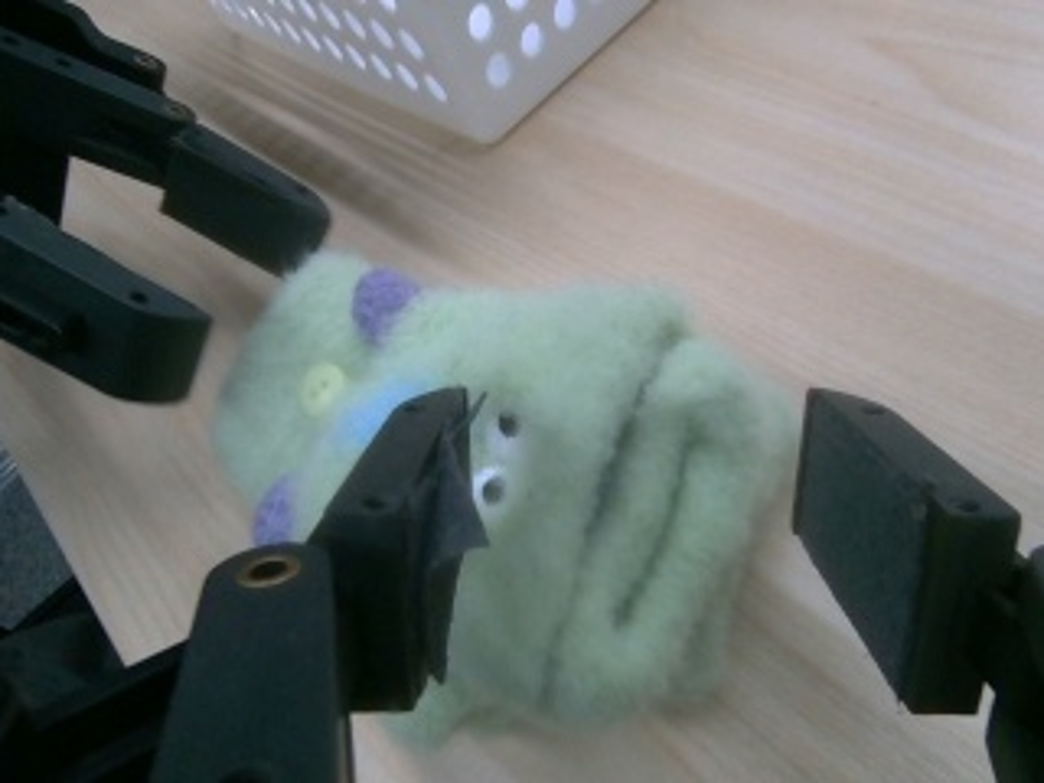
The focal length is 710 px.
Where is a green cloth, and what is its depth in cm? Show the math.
Pixel: (634, 438)
Edges: (475, 714), (522, 293)
Apparent size = √((522 - 475)² + (714 - 293)²) = 424 px
Real size ≈ 7.9 cm
Depth = focal length × real size / apparent size = 710 × 7.9 / 424 = 13.2 cm
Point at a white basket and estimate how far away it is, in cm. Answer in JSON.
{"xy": [461, 60], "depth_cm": 20.3}
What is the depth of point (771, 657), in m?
0.131
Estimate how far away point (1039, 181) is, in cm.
16.8
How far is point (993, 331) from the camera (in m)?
0.152
